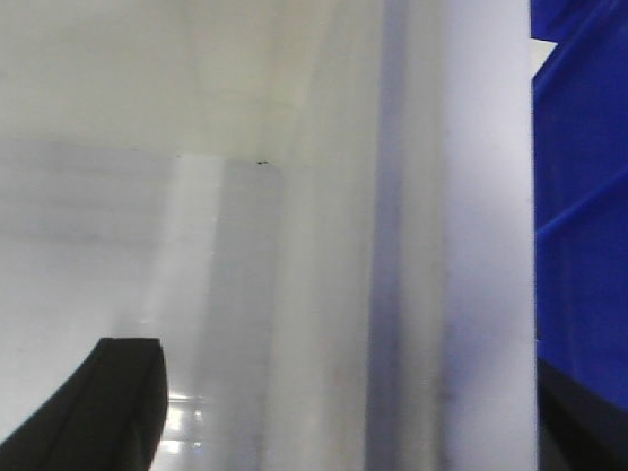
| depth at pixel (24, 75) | 23.6 centimetres |
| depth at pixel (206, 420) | 27.3 centimetres |
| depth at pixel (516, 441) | 8.1 centimetres |
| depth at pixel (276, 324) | 26.8 centimetres |
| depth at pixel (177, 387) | 27.5 centimetres |
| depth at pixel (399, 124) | 11.3 centimetres |
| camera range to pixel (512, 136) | 9.2 centimetres |
